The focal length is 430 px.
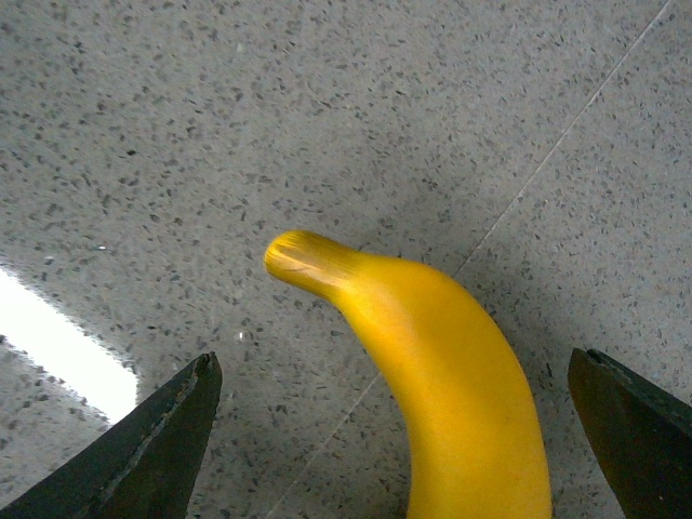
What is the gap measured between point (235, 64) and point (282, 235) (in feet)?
0.22

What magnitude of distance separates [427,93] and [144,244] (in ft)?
0.38

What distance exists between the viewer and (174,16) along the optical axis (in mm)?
148

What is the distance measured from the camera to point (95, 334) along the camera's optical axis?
0.427 feet

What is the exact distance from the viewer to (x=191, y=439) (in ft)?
0.28

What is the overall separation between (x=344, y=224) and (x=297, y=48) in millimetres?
67

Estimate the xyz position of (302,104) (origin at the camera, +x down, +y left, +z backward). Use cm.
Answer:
(-5.7, 1.6, -15.3)

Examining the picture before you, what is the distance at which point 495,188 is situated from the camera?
6.46 inches

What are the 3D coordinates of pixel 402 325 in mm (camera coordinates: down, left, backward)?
(17, -16, -120)

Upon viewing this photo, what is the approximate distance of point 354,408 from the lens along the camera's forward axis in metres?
0.14

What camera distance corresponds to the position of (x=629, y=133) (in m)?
0.18

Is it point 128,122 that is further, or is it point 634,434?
point 128,122

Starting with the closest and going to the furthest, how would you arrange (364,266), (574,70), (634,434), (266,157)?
(634,434), (364,266), (266,157), (574,70)

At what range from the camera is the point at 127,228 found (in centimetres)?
13.6

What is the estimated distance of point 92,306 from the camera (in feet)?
0.43

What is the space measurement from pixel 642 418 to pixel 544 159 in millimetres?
120

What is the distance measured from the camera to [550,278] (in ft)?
0.54

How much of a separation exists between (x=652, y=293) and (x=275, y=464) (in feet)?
0.53

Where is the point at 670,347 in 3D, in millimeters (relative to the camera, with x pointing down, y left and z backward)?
(33, -130, -171)

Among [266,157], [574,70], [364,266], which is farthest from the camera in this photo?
[574,70]

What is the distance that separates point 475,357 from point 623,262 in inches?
3.85

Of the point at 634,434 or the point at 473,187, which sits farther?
the point at 473,187

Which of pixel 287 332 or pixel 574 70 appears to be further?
pixel 574 70
